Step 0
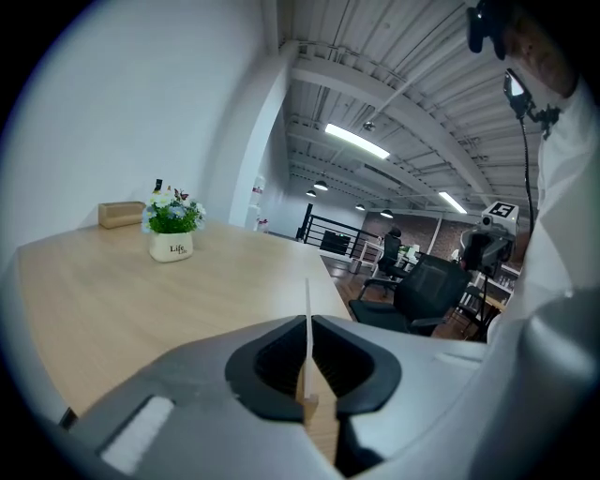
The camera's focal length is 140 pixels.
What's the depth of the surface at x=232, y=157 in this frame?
Its depth is about 103 cm.
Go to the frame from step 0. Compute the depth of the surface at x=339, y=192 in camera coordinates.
About 430 cm.
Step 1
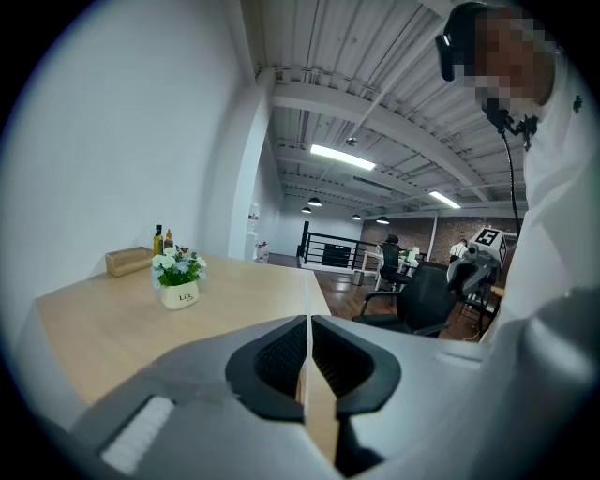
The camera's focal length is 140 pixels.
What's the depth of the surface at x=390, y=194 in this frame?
I'd estimate 361 cm.
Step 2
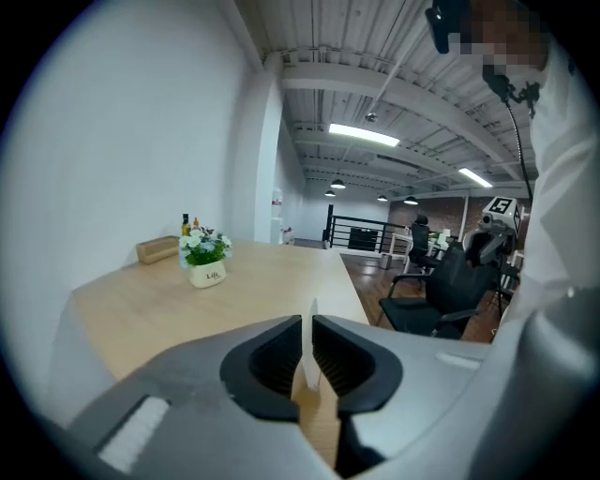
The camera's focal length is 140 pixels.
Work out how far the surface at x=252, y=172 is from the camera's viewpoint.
It's roughly 117 cm from the lens.
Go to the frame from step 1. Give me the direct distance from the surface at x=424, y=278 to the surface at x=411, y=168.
That's roughly 277 cm.
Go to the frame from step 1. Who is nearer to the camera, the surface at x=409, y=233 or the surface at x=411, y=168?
The surface at x=411, y=168 is closest.
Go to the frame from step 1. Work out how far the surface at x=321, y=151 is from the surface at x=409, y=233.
It's about 402 cm.
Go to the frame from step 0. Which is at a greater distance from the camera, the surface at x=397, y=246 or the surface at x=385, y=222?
the surface at x=385, y=222
